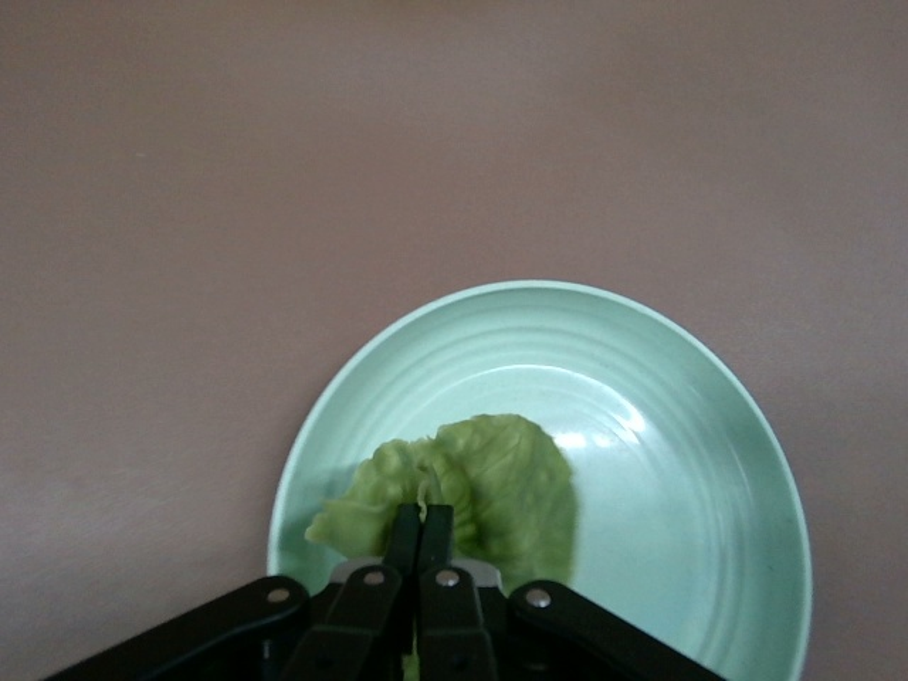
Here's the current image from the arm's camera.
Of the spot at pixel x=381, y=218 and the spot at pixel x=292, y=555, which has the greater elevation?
the spot at pixel x=292, y=555
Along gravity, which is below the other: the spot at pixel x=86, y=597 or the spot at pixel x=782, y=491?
the spot at pixel x=86, y=597
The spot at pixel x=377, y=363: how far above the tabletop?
approximately 22 millimetres
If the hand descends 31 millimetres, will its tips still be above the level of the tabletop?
yep
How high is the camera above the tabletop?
approximately 227 millimetres
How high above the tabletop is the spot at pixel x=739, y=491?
approximately 16 millimetres
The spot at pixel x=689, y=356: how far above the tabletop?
approximately 24 millimetres
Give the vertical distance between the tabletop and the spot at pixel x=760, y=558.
approximately 17 millimetres
